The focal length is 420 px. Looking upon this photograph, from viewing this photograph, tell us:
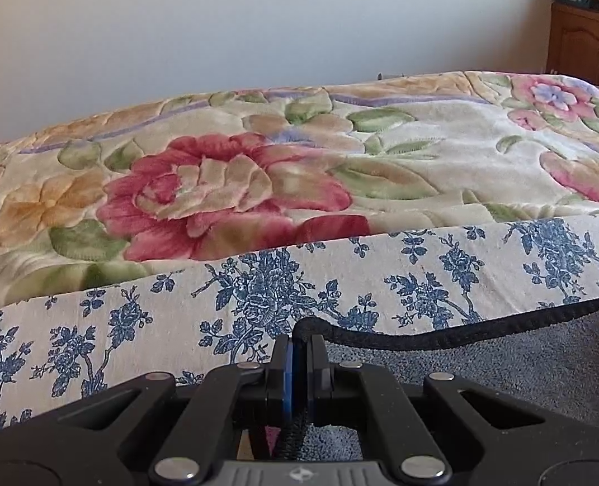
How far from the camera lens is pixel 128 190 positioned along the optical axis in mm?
423

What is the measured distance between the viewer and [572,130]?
1.798ft

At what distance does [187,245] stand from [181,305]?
100mm

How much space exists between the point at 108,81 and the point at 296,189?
114.1 centimetres

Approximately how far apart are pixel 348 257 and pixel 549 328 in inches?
5.45

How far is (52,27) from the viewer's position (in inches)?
41.72

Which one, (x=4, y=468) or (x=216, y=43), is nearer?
(x=4, y=468)

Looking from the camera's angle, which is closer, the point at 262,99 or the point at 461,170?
the point at 461,170

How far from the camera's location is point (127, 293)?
0.846 ft

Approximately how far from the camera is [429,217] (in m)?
0.33

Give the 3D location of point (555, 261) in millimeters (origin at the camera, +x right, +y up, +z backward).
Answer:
(191, -13, -269)

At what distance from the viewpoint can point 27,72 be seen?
3.684ft

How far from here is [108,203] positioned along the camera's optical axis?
0.41m

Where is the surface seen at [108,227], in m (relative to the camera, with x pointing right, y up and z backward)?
(-0.181, 0.016, -0.367)

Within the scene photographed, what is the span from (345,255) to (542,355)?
143 mm

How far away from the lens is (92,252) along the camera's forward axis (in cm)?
33.3

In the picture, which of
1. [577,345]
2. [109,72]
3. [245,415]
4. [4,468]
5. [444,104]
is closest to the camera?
[4,468]
